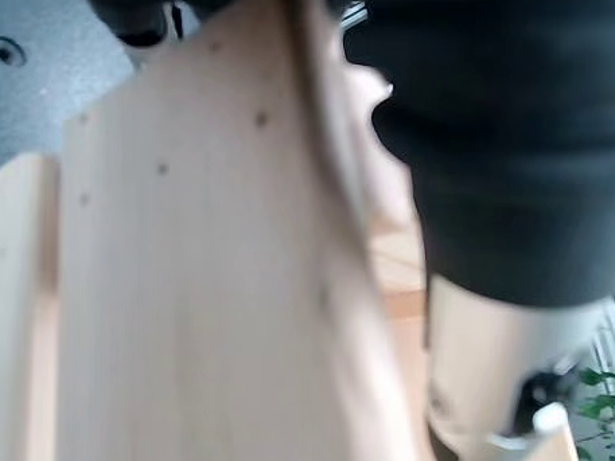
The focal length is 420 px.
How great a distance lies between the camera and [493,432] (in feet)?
0.26

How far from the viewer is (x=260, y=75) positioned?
0.243ft

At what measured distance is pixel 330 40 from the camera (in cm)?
7.3

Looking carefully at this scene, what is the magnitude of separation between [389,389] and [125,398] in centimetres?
5.0

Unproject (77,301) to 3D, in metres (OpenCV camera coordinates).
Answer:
(-0.051, 0.016, 0.089)

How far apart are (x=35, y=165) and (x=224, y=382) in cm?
9.8

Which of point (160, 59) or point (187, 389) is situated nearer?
point (187, 389)

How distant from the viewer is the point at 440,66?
2.14 inches

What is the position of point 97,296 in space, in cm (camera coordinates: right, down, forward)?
(-4.4, 1.4, 8.6)

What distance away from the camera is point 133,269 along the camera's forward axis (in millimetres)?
81

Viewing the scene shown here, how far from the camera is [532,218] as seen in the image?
56 millimetres

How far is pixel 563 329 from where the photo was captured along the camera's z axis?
0.06m

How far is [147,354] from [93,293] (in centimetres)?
2.2

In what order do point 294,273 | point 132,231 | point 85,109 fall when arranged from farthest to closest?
point 85,109, point 132,231, point 294,273

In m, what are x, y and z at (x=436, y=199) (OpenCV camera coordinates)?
(0.018, -0.004, 0.061)

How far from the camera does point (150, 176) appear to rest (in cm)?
8.5

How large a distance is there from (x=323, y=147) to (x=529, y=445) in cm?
6.8

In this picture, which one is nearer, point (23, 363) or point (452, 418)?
point (452, 418)

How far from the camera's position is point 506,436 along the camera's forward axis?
78mm

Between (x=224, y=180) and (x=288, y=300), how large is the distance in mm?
25

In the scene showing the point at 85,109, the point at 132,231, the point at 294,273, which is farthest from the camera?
the point at 85,109

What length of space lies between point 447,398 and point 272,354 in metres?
0.04
